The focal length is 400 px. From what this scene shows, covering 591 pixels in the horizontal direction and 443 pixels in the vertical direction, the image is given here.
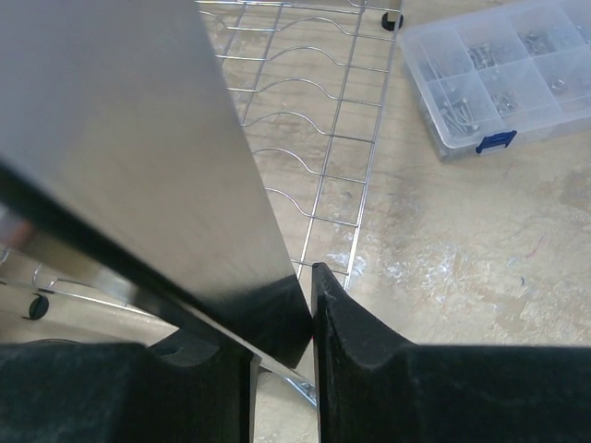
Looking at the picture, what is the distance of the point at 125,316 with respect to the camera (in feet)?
1.128

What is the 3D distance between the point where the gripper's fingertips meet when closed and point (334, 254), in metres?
0.203

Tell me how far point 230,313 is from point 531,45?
412 millimetres

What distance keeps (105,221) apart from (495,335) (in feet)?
1.085

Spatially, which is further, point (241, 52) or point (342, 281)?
point (241, 52)

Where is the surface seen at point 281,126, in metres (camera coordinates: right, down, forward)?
(-0.015, -0.095, 0.407)

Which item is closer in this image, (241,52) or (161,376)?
(161,376)

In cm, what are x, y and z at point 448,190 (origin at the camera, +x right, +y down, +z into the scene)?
(13.7, -2.8, 36.3)

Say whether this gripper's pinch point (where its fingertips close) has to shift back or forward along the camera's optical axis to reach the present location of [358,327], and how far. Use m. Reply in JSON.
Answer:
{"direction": "back", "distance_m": 0.063}

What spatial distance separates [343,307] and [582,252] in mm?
323

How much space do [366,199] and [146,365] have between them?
34.0 cm

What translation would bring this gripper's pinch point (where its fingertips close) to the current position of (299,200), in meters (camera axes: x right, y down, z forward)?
(0.007, -0.037, 0.223)

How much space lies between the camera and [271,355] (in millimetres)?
101

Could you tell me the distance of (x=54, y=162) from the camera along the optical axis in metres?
0.040

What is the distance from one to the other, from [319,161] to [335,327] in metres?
0.311

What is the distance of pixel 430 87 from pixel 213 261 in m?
0.348

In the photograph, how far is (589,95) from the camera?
340 mm

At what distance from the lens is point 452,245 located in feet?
1.123

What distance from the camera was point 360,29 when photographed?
449 millimetres

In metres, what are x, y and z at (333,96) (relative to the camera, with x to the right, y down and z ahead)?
(0.039, -0.129, 0.415)

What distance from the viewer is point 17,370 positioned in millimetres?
33

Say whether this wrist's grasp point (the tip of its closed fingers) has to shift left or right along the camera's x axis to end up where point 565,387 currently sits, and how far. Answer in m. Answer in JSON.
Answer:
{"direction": "right", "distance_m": 0.026}

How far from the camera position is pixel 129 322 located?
0.341 m

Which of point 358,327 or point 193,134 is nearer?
point 193,134

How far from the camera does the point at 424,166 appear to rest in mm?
374

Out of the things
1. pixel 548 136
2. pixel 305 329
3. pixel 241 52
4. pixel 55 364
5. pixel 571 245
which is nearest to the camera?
pixel 55 364

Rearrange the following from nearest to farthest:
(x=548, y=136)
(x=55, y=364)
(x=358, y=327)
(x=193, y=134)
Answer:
1. (x=55, y=364)
2. (x=193, y=134)
3. (x=358, y=327)
4. (x=548, y=136)
